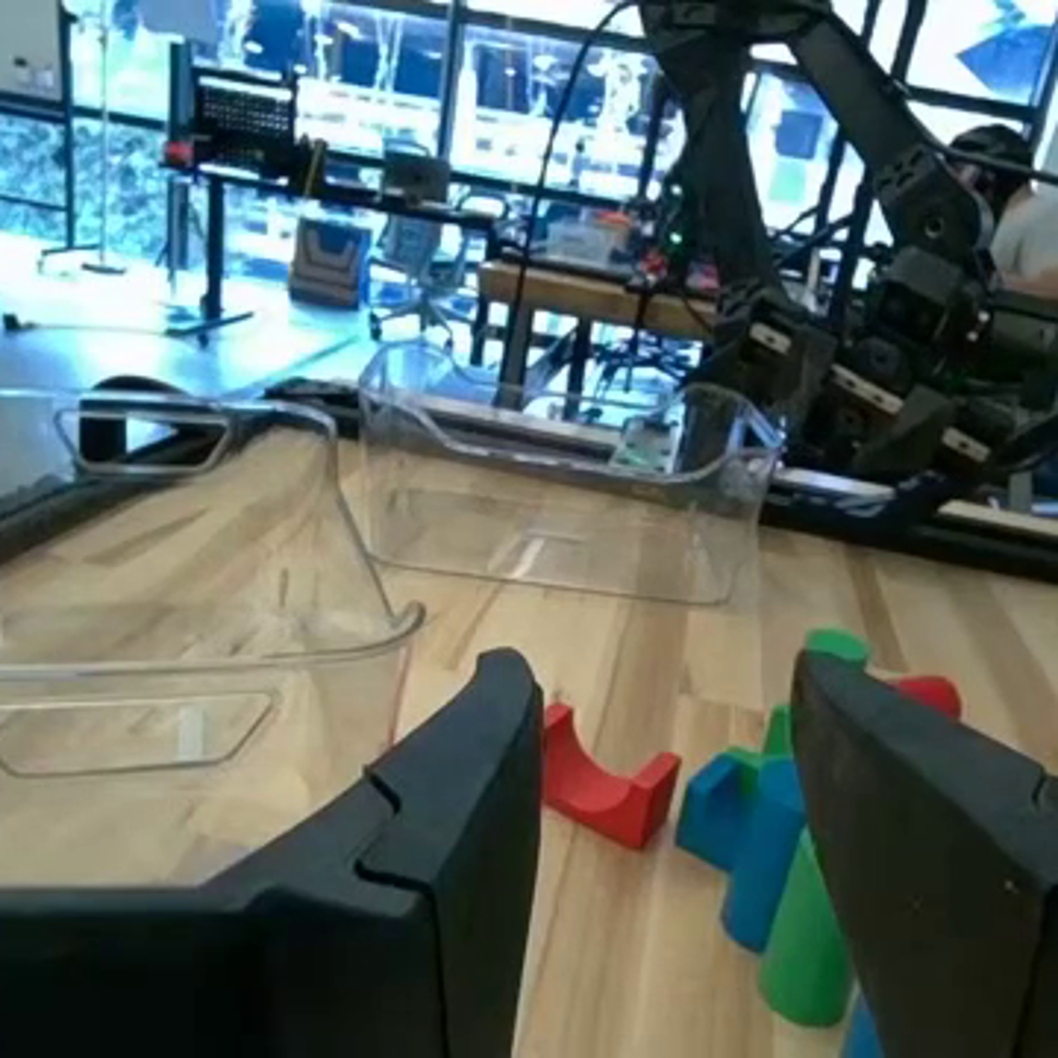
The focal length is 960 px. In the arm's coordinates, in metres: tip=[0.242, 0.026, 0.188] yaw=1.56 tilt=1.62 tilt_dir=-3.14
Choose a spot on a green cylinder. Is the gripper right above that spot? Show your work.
Green cylinder: pixel (809, 959)
Where the gripper would land: below the image
Error right in the image: about 0.085 m
Error up in the image: about 0.143 m
Image right, in the arm's axes = (cos(yaw), sin(yaw)) = (cos(1.56), sin(1.56)) = (0.011, 1.000)
Image up, in the arm's axes = (-sin(yaw), cos(yaw)) = (-1.000, 0.011)
Move = error right * image right + error up * image up = 0.085 * (0.011, 1.000) + 0.143 * (-1.000, 0.011) = (-0.142, 0.087) m
Goal = tip + move = (0.242, 0.026) + (-0.142, 0.087) = (0.100, 0.113) m
Length of the move = sqrt((-0.142)^2 + 0.087^2) = 0.167 m
Lined up (within 0.02 m)? 0.167 >= 0.02, so no
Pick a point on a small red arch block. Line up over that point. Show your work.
Small red arch block: pixel (612, 803)
Where the gripper would land: below the image
Error right in the image: about 0.027 m
Error up in the image: about 0.224 m
Image right, in the arm's axes = (cos(yaw), sin(yaw)) = (cos(1.56), sin(1.56)) = (0.011, 1.000)
Image up, in the arm's axes = (-sin(yaw), cos(yaw)) = (-1.000, 0.011)
Move = error right * image right + error up * image up = 0.027 * (0.011, 1.000) + 0.224 * (-1.000, 0.011) = (-0.224, 0.029) m
Goal = tip + move = (0.242, 0.026) + (-0.224, 0.029) = (0.018, 0.055) m
Length of the move = sqrt((-0.224)^2 + 0.029^2) = 0.226 m
Lined up before the move (within 0.02 m)? 0.226 >= 0.02, so no
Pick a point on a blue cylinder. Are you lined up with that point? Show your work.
Blue cylinder: pixel (756, 883)
Where the gripper would land: below the image
Error right in the image: about 0.075 m
Error up in the image: about 0.179 m
Image right, in the arm's axes = (cos(yaw), sin(yaw)) = (cos(1.56), sin(1.56)) = (0.011, 1.000)
Image up, in the arm's axes = (-sin(yaw), cos(yaw)) = (-1.000, 0.011)
Move = error right * image right + error up * image up = 0.075 * (0.011, 1.000) + 0.179 * (-1.000, 0.011) = (-0.178, 0.077) m
Goal = tip + move = (0.242, 0.026) + (-0.178, 0.077) = (0.064, 0.103) m
Length of the move = sqrt((-0.178)^2 + 0.077^2) = 0.194 m
Lined up (within 0.02 m)? 0.194 >= 0.02, so no
